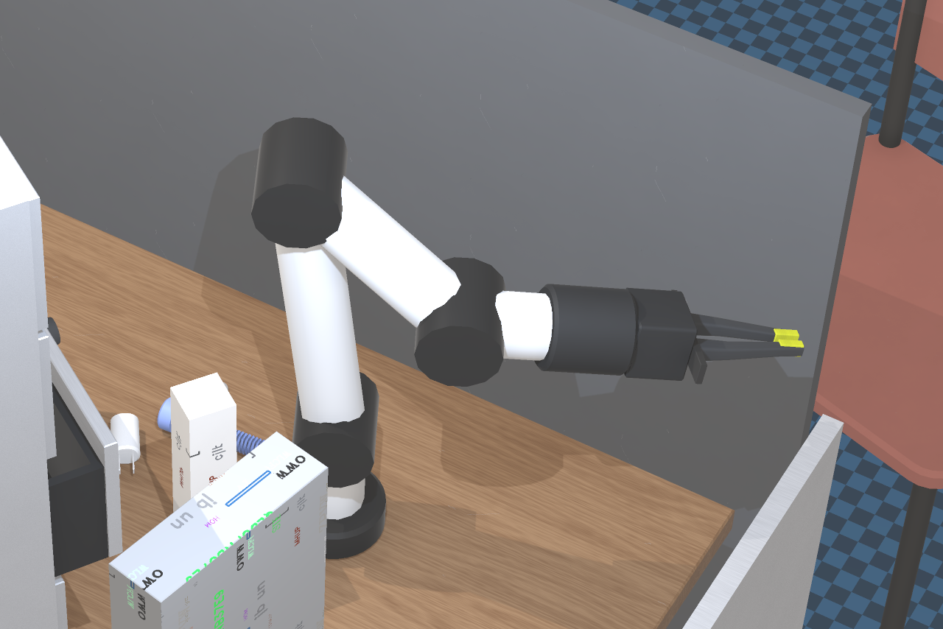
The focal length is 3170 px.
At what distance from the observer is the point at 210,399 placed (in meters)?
2.69

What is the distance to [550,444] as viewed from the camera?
9.640ft

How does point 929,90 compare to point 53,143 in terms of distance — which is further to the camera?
point 929,90

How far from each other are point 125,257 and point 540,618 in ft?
1.92

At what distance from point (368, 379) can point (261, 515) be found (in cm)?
30.4

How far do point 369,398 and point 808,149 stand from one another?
0.44 m

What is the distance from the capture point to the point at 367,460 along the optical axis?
274.0 cm

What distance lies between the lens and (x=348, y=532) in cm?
280.7

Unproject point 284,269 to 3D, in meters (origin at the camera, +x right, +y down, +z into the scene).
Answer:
(-0.154, -0.037, 2.605)

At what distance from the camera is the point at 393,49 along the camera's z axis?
2.93 meters

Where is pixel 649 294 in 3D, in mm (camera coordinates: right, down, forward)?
(148, -17, 2636)

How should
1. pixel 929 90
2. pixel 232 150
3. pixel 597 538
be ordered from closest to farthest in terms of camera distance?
pixel 597 538, pixel 232 150, pixel 929 90

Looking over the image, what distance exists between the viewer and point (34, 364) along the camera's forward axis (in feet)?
7.88

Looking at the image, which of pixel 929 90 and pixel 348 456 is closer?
pixel 348 456

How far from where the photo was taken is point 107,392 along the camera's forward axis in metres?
2.96

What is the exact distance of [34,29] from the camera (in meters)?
3.17

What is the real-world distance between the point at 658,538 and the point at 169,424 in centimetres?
46.0
